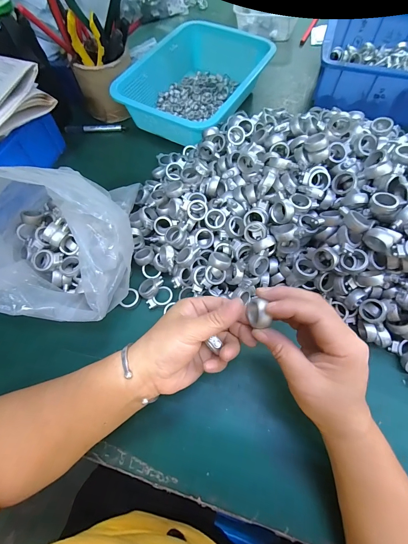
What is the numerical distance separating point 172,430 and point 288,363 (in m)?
0.151

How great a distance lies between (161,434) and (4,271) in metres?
0.232

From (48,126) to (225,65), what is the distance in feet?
1.169

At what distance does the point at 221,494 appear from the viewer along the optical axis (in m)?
0.259

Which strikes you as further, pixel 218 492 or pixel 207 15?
pixel 207 15

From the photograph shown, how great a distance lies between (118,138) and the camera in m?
0.486

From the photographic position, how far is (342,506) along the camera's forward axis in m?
0.228

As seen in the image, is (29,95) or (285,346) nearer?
(285,346)

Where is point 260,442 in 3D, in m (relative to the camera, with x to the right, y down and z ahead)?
(0.058, 0.176, 0.279)

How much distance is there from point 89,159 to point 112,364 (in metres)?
0.397

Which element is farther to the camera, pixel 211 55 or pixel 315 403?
pixel 211 55

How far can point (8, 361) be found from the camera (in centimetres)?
31.8

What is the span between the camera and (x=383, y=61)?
1.600 feet

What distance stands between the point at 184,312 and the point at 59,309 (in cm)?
14.4

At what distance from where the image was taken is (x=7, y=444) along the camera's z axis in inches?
8.76

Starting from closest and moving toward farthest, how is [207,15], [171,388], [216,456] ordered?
[171,388] → [216,456] → [207,15]

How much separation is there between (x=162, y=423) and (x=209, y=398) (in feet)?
0.181

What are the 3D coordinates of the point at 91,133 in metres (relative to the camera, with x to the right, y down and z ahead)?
(-0.203, -0.249, 0.485)

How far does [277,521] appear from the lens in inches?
9.78

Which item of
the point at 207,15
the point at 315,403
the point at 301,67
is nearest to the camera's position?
the point at 315,403

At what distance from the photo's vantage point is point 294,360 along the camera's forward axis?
8.58 inches

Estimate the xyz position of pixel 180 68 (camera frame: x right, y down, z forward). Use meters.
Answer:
(-0.045, -0.396, 0.525)

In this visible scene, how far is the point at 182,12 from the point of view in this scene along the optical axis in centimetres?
65.0
